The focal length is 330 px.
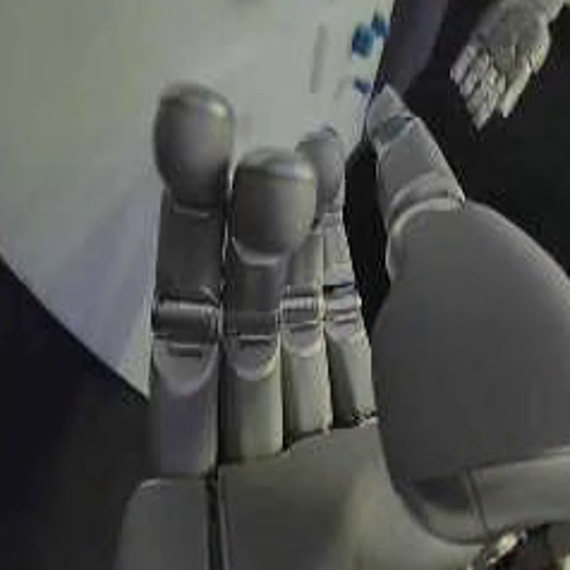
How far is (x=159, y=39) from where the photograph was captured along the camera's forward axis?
4.71 inches

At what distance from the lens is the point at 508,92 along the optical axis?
30.8 cm

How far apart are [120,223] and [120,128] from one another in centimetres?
3.9

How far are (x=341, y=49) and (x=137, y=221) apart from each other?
21.7 cm

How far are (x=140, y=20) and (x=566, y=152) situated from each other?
6.139 ft

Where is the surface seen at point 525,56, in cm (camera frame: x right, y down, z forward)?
(28.4, -22.7, 27.4)

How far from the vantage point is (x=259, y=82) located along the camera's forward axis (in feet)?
0.64

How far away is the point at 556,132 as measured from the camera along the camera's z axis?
3.928 feet

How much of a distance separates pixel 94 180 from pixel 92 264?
34 mm

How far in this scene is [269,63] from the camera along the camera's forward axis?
19.1 centimetres

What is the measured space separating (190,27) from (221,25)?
0.02 meters

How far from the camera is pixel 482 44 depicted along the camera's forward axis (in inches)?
12.56

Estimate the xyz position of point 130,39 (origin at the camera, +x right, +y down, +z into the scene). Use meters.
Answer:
(-0.066, -0.073, 0.109)

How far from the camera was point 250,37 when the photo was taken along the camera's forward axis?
16.3 cm

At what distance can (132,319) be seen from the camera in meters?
0.19

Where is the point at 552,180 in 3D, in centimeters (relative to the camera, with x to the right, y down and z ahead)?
(116.5, -35.7, 105.2)

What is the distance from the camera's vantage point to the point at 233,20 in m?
0.15
